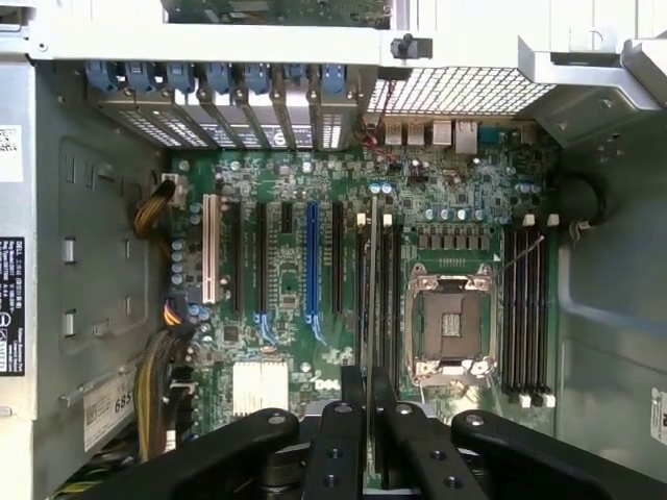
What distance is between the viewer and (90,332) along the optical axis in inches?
9.15

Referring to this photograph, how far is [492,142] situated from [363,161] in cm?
10.8

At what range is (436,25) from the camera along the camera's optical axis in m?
0.36

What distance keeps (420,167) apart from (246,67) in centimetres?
17.4

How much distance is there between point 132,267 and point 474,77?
251mm

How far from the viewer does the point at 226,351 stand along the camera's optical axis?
337mm

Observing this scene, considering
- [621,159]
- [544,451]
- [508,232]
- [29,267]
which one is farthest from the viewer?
[508,232]

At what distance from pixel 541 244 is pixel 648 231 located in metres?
0.09

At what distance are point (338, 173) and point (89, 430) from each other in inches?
9.68

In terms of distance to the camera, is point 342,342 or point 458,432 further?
point 342,342

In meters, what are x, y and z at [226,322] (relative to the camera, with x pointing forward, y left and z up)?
(0.337, 0.087, -0.056)

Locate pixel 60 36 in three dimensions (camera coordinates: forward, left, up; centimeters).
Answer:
(18.2, 12.2, 9.8)

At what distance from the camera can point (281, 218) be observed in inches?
13.04

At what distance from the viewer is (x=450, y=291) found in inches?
13.34

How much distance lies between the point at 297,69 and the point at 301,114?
3.7 cm

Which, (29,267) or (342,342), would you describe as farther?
(342,342)

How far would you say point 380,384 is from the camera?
130mm

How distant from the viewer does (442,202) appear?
340 mm

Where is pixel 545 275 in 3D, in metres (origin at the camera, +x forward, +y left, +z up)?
(0.340, -0.177, -0.017)

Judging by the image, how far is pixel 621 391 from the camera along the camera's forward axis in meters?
0.27

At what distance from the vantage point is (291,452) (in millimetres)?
96

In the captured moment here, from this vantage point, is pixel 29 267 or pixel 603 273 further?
pixel 603 273

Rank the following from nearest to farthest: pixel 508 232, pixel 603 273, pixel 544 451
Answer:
pixel 544 451 < pixel 603 273 < pixel 508 232
